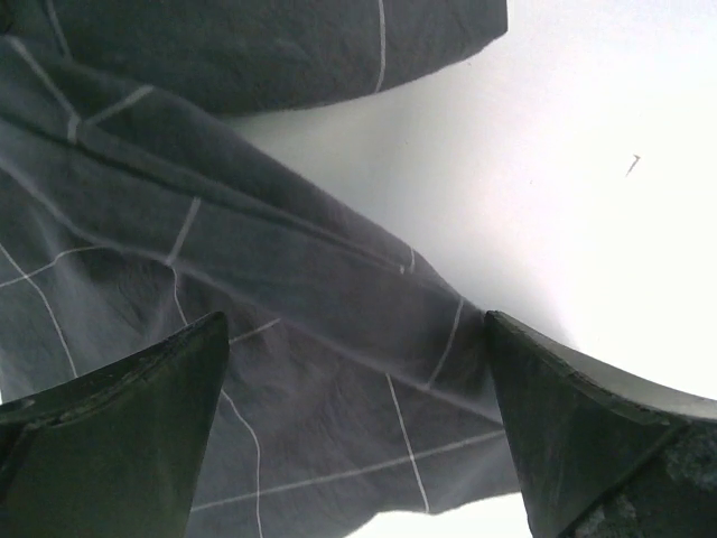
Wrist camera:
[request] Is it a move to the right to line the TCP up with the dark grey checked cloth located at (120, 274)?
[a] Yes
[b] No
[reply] [b]
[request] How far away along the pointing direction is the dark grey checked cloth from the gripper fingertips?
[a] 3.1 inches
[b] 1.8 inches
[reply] [a]
